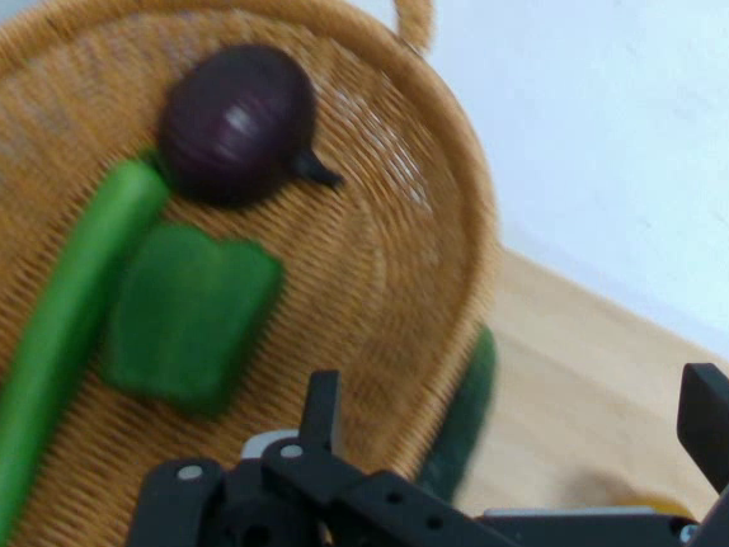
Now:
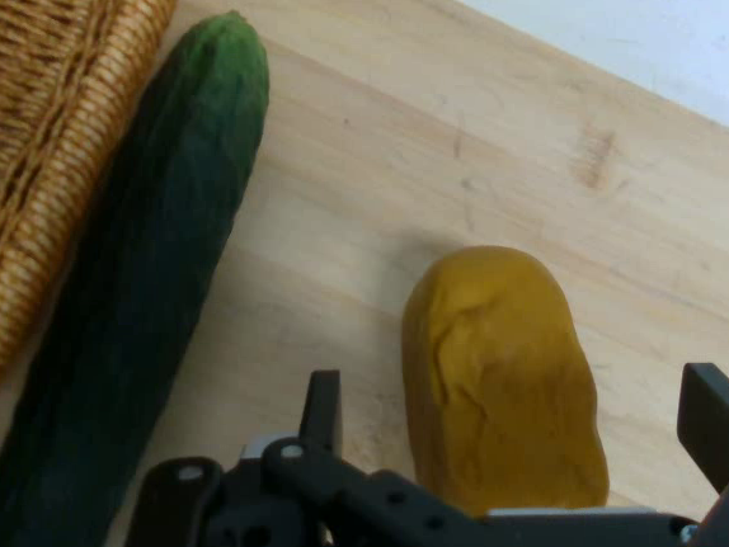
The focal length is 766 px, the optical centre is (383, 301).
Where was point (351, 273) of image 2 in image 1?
[541, 494]
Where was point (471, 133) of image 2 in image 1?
[626, 397]
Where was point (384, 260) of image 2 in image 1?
[564, 486]
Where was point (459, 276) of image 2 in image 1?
hidden
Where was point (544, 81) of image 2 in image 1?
[678, 362]
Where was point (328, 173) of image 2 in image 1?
[526, 419]
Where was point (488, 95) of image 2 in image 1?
[638, 370]
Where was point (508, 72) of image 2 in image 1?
[653, 354]
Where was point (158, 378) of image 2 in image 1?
out of view
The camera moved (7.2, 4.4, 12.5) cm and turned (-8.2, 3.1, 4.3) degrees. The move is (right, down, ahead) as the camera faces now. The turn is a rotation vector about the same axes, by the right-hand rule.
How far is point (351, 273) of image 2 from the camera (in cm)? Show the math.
Same point in image 1: (541, 494)
Lens distortion: small
Corrected for the turn = (541, 494) rotated by (8.2, -3.1, -4.3) degrees = (504, 369)
Parallax in x = 504 - 351 = 153 px
Pixels from centre = 504 - 383 = 121 px
Depth = (focal length · move right - pixels from centre · move ahead) / parallax = (766 · 7.2 - 121 · 12.5) / 153 = (5515.2 - 1512.5) / 153 = 4002.7 / 153 = 26.2 cm
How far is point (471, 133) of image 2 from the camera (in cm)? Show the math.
Same point in image 1: (626, 397)
Lens distortion: small
Corrected for the turn = (626, 397) rotated by (8.2, -3.1, -4.3) degrees = (582, 270)
Parallax in y = 270 - 133 = 137 px
Pixels from centre = 270 - 301 = -31 px
Depth = (focal length · move down - pixels from centre · move ahead) / parallax = (766 · 4.4 - (-31) · 12.5) / 137 = (3370.4 - (-387.5)) / 137 = 3757.9 / 137 = 27.4 cm
